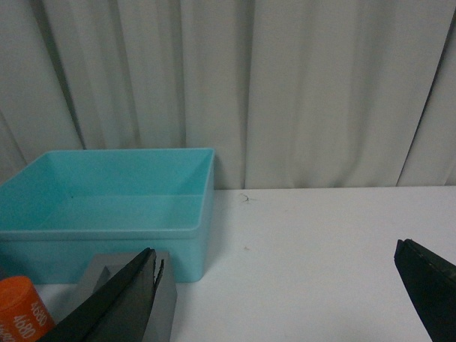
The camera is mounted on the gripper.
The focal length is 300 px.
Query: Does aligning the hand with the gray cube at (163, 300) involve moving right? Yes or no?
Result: no
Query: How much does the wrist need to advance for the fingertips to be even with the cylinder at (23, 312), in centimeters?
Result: ~11.9 cm
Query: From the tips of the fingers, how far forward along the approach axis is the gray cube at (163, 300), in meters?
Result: ~0.138 m
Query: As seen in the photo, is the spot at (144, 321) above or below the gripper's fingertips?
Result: below
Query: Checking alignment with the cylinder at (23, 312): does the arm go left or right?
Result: left
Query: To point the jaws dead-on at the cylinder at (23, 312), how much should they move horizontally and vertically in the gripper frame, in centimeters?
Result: 23.0 cm to the left; 19.6 cm down
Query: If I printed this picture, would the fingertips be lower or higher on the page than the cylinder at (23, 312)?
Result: higher
